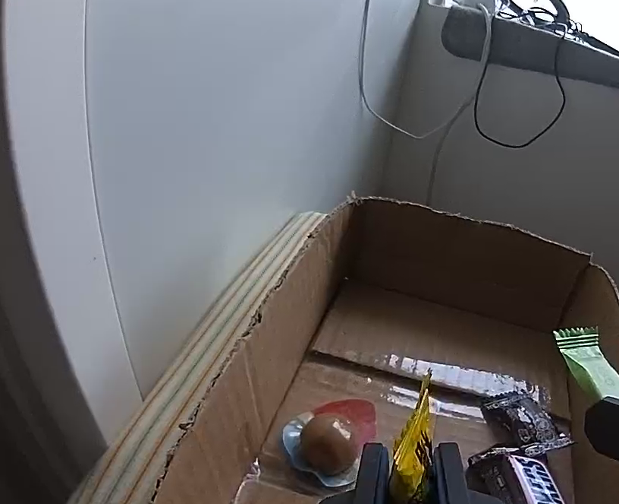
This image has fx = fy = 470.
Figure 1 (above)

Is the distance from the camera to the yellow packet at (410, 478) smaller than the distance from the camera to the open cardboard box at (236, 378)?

yes

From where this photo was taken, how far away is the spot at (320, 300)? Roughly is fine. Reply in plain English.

It's about 10 inches away.

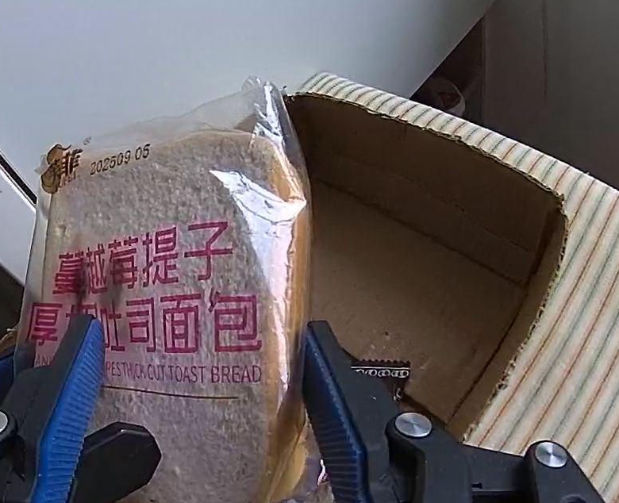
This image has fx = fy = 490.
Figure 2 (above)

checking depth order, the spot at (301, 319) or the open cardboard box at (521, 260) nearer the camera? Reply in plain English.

The nearer one is the spot at (301, 319).

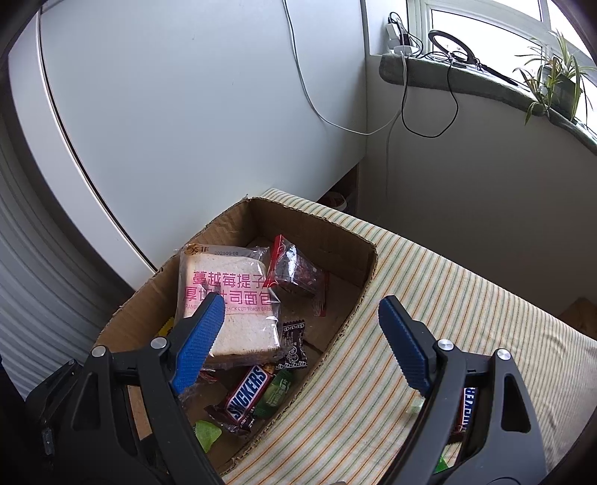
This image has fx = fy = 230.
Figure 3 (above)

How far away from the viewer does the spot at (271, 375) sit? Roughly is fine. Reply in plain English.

Depth: 6 inches.

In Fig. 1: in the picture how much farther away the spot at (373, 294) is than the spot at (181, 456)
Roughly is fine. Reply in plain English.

It's 7 inches farther away.

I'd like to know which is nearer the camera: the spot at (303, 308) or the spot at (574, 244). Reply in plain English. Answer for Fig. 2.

The spot at (303, 308) is the nearer one.

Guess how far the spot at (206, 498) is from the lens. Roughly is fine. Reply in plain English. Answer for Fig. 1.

About 6 inches.

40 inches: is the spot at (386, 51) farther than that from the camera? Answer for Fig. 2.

no

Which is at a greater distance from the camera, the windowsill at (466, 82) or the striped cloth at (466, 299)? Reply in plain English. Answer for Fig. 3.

Probably the windowsill.

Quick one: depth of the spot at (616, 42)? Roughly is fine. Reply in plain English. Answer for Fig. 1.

About 42 inches from the camera.

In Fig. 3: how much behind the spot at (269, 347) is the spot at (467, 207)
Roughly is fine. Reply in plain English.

Approximately 13 inches.

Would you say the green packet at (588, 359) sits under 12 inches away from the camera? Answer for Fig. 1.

yes

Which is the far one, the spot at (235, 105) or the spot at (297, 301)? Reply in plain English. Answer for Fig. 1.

The spot at (235, 105) is the farther one.

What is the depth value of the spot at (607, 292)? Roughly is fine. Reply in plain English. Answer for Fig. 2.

8 inches from the camera.

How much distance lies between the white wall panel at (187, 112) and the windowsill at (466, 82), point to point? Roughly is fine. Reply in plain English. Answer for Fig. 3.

Around 21 inches, point to point.

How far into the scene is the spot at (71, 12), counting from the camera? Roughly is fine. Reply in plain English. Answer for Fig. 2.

8 inches from the camera.

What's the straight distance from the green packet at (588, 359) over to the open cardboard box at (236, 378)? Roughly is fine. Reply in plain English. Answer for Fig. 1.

Around 5 inches.

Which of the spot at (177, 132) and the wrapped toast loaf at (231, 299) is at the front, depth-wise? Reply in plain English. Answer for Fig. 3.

The wrapped toast loaf at (231, 299), it seems.

